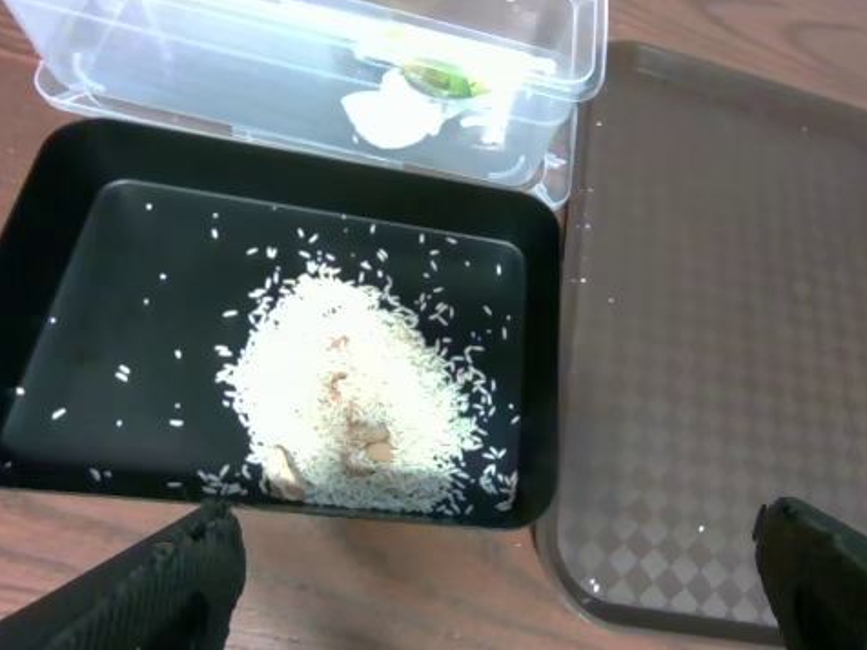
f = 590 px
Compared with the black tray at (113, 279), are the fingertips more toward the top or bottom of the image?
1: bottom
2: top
1
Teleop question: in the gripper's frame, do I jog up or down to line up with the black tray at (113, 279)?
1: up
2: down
2
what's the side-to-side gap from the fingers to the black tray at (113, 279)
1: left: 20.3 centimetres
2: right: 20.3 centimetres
1
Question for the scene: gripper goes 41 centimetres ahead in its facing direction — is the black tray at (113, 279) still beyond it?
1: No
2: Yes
1
